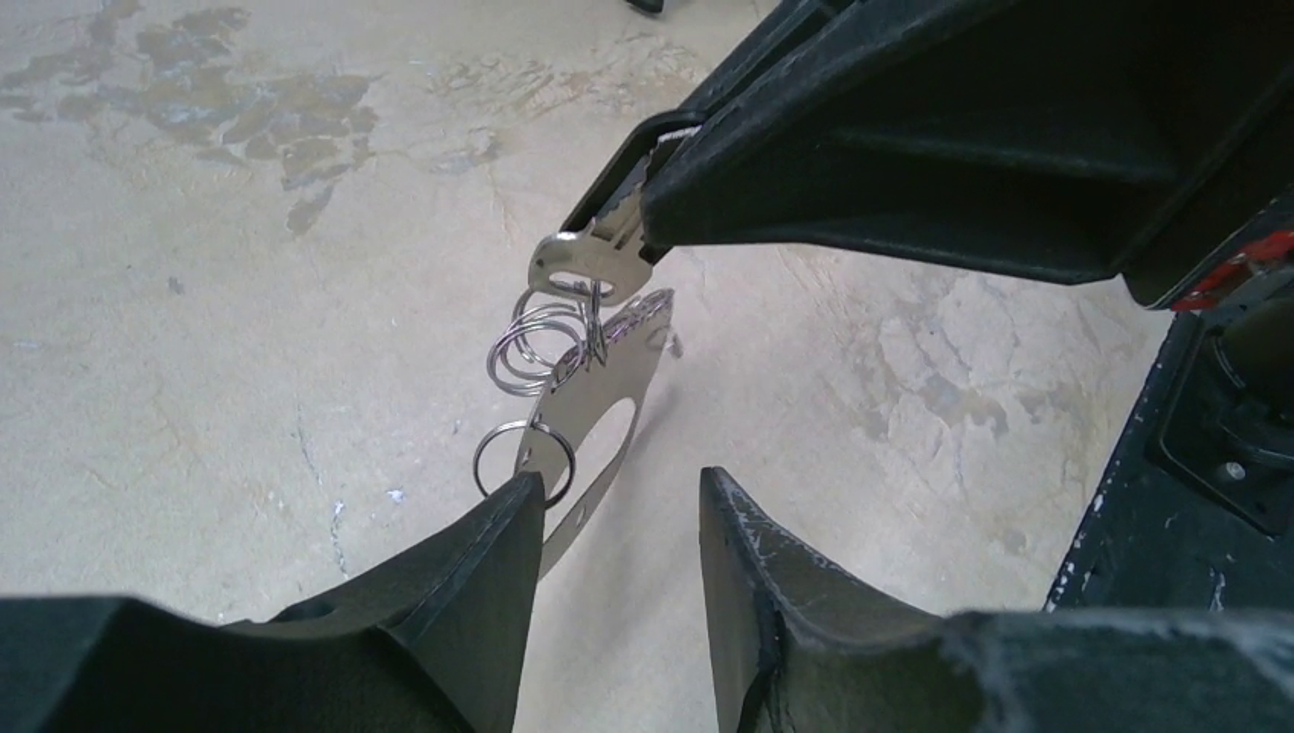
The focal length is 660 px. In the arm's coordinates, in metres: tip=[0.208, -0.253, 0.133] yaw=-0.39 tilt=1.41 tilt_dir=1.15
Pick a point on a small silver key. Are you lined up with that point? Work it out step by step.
Small silver key: at (588, 264)
Where the gripper would land if lowered vertically: (576, 608)
Gap right in the image ≈ -0.013 m
Gap up in the image ≈ 0.030 m
Image right, in the arm's axes = (cos(yaw), sin(yaw)) = (cos(-0.39), sin(-0.39)) = (0.925, -0.380)
Image up, in the arm's axes = (-sin(yaw), cos(yaw)) = (0.380, 0.925)
Move = gap right × image right + gap up × image up = -0.013 × (0.925, -0.380) + 0.030 × (0.380, 0.925) = (-0.001, 0.033) m
Goal = tip + move = (0.208, -0.253) + (-0.001, 0.033) = (0.207, -0.220) m
Distance to move = √((-0.001)² + 0.033²) = 0.033 m
Lined up (within 0.02 m)? 0.033 ≥ 0.02, so no
